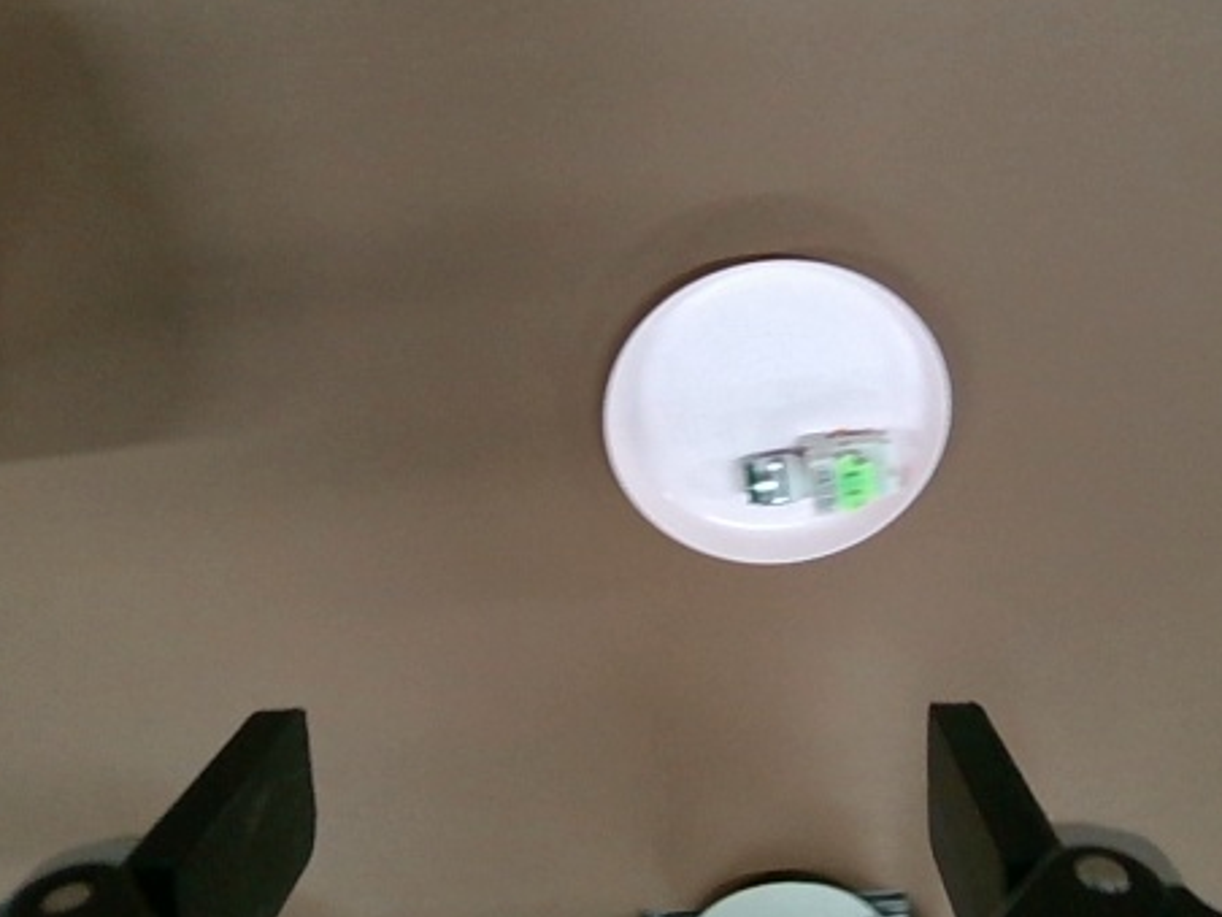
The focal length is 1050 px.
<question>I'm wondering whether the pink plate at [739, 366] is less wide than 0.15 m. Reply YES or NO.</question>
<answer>NO</answer>
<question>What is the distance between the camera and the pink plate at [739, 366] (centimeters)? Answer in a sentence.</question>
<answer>The z-distance from the camera to the pink plate at [739, 366] is 56.3 cm.</answer>
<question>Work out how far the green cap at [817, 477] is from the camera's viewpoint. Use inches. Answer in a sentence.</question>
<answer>The green cap at [817, 477] lies at roughly 22.4 in from the camera.</answer>
